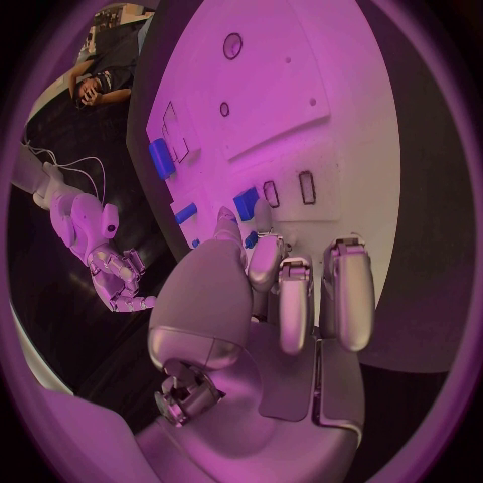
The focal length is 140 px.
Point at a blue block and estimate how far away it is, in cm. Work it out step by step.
Location: (246, 201)
Opposite edges: (238, 209), (255, 201)
Apparent span = √((255 − 238)² + (209 − 201)²) = 19 px
True span ≈ 1.8 cm
Distance from the camera = focal length × true span ÷ apparent span = 140 × 1.8 ÷ 19 = 13.3 cm
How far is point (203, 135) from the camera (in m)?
0.146
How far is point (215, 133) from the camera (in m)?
0.132
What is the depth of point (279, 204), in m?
0.127
